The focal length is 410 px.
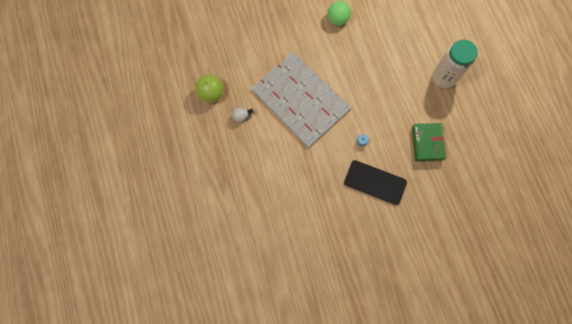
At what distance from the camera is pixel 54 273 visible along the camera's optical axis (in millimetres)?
1032

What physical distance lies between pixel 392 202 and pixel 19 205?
96.3 centimetres

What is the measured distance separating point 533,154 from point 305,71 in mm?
609

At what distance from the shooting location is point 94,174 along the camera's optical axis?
1.082m

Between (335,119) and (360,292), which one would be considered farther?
(335,119)

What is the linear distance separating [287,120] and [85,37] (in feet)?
2.082

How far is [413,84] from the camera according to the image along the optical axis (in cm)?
108.1

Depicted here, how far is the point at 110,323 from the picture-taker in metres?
0.998

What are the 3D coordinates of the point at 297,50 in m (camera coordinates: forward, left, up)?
(1.122, -0.032, 0.303)

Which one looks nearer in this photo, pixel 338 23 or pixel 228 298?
pixel 228 298

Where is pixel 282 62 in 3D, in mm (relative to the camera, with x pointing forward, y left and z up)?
(1105, 10, 268)

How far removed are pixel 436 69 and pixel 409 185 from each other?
30.2 cm

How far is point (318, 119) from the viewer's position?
3.491ft

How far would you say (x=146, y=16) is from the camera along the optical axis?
117.4cm

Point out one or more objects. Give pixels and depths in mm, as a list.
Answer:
- jar [454,63]: 948 mm
- bulb [241,114]: 1056 mm
- ball [339,13]: 1075 mm
- box [428,142]: 1014 mm

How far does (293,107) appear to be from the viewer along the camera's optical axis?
107.6 cm

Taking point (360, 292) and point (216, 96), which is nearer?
point (360, 292)

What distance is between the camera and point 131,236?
1040 millimetres
